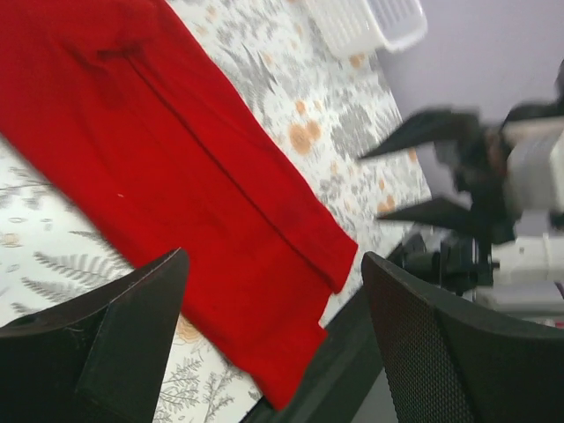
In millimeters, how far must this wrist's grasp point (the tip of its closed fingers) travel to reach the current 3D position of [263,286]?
246

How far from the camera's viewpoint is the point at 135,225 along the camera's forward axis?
0.989ft

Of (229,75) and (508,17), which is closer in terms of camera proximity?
(229,75)

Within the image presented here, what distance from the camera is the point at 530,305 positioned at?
2.514 feet

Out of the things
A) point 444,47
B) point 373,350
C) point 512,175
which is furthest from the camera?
point 444,47

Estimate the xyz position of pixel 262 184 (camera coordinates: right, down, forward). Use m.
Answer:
(-0.016, -0.036, 0.417)

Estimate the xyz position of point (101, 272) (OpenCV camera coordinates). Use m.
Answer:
(-0.141, 0.047, 0.280)

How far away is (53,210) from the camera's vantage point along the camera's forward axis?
266mm

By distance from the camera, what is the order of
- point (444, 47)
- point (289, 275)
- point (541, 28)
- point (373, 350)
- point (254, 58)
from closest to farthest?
point (289, 275) < point (254, 58) < point (373, 350) < point (541, 28) < point (444, 47)

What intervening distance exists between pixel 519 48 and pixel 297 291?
616 millimetres

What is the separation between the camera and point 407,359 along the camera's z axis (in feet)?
0.312

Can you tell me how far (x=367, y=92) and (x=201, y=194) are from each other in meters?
0.461

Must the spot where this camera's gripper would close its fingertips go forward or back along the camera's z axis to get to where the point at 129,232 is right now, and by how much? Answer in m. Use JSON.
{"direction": "forward", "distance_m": 0.148}

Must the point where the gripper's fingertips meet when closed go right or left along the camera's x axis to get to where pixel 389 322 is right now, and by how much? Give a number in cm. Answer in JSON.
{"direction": "right", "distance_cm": 3.8}

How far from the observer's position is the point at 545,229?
28.01 inches

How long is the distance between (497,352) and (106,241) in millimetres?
291

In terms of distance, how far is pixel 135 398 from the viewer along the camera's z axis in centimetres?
9.6

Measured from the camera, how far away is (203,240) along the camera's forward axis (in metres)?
0.347

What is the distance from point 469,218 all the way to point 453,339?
26.3cm

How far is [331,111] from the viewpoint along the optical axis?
567 mm

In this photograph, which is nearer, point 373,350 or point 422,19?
point 373,350

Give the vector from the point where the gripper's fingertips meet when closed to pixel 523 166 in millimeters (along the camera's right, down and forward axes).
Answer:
(162, -49, 71)

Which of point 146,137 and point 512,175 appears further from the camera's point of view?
point 146,137

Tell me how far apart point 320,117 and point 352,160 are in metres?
0.092

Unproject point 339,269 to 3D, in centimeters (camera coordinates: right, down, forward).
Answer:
(8.9, 7.5, 47.4)

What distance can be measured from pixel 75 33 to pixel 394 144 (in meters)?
0.297

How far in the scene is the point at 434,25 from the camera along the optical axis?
689 millimetres
